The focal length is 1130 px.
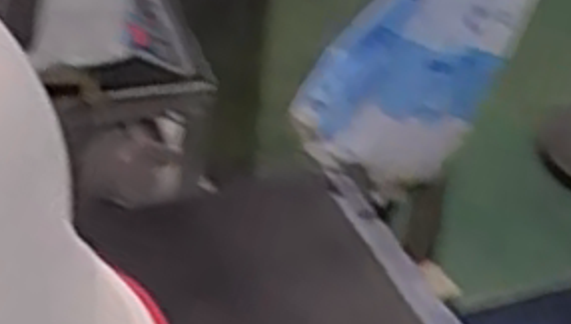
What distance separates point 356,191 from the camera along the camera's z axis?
1.019m

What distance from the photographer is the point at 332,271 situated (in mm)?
918

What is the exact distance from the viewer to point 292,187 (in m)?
1.012

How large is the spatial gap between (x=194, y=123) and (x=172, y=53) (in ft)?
0.293

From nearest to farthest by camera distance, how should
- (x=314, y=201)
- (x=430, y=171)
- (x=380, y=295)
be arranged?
(x=380, y=295) < (x=314, y=201) < (x=430, y=171)

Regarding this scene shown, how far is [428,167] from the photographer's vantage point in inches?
43.63

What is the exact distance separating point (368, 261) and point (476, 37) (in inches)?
9.32

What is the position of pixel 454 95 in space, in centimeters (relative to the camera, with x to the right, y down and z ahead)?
(15.6, -6.2, 104.1)

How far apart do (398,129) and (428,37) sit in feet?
0.295

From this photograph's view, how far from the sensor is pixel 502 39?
3.458ft

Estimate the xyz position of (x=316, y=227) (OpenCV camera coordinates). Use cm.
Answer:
(2.6, 5.5, 96.2)

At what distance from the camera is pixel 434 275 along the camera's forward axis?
0.985 metres

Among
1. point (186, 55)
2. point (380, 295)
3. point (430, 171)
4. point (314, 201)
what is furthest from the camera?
point (186, 55)

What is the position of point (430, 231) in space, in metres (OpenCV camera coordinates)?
(0.149, 0.071, 1.166)

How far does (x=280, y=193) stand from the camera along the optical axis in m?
1.006

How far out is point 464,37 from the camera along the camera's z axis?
39.78 inches

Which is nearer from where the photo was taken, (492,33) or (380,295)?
(380,295)

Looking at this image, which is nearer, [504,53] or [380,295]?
[380,295]

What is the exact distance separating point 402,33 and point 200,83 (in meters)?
0.402

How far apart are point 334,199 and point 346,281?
0.365 ft

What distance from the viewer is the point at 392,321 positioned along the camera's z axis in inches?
34.61

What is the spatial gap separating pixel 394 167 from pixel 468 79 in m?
0.114
